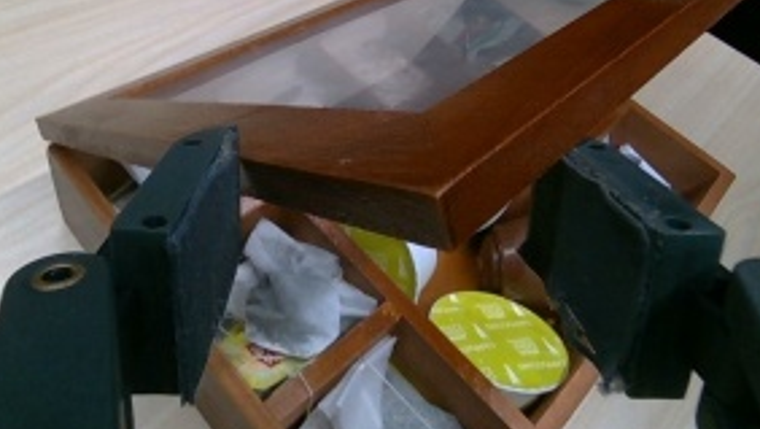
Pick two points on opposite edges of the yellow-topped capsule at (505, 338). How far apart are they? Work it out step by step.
Physical size ≈ 5.1 cm
Edges: (459, 292), (554, 387)
Size in the image = √((554 - 459)² + (387 - 292)²) = 134 px
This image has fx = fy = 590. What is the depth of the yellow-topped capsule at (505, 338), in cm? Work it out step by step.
Depth = focal length × physical size / size in the image = 590 × 5.1 / 134 = 22.5 cm
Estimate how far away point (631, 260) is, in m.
0.073
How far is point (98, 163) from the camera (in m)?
0.234
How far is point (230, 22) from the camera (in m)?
0.369
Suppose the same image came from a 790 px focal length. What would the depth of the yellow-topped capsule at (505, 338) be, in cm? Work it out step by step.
Depth = focal length × physical size / size in the image = 790 × 5.1 / 134 = 30.1 cm
